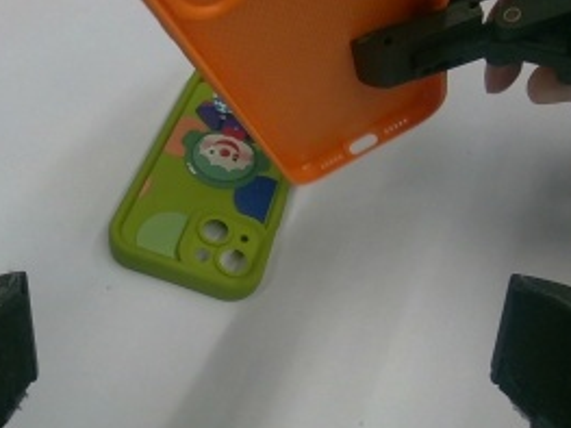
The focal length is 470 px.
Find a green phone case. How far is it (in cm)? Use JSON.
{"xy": [196, 218], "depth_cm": 22.9}
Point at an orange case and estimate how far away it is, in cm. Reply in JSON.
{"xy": [263, 46], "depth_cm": 14.9}
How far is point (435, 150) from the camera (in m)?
0.287
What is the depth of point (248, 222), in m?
0.231
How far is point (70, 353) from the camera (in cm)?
20.1
